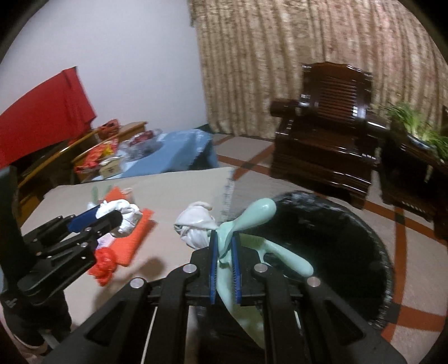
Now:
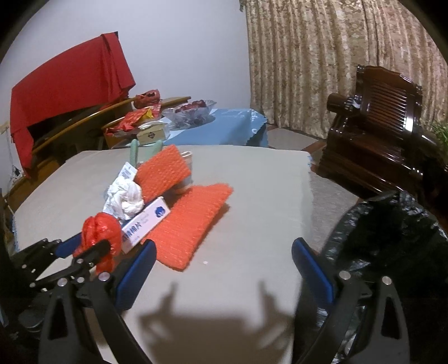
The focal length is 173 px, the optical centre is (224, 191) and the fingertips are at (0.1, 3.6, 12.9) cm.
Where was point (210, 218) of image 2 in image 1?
[139, 232]
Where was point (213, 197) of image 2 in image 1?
[141, 218]
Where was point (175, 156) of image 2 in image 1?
[118, 194]
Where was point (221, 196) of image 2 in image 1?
[145, 217]
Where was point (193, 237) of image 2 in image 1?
[131, 245]
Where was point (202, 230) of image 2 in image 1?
[135, 240]
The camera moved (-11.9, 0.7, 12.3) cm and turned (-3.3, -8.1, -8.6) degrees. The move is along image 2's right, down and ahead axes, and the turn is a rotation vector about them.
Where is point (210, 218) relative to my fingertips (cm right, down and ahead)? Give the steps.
In image 1: (139, 232)
Lens distortion: too large to triangulate
Estimated depth ≈ 22.7 cm
Right of the camera = (x - centre x) × depth / focal length = (210 - 224) × 22.7 / 173 = -1.8 cm
Down from the camera = (y - centre y) × depth / focal length = (218 - 191) × 22.7 / 173 = 3.5 cm
From the fingertips = (right, down, depth) - fingertips = (-1.8, 3.5, 22.7) - (0.1, 3.6, 12.9) = (-1.9, -0.1, 9.8) cm
Would the fingertips close on that exact spot? no
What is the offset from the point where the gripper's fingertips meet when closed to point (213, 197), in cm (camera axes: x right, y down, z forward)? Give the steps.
In image 1: (141, 218)
Lens distortion: too large to triangulate
Estimated depth ≈ 24.6 cm
Right of the camera = (x - centre x) × depth / focal length = (213 - 224) × 24.6 / 173 = -1.6 cm
Down from the camera = (y - centre y) × depth / focal length = (197 - 191) × 24.6 / 173 = 0.9 cm
From the fingertips = (right, down, depth) - fingertips = (-1.6, 0.9, 24.6) - (0.1, 3.6, 12.9) = (-1.7, -2.7, 11.7) cm
Would the fingertips close on that exact spot? no
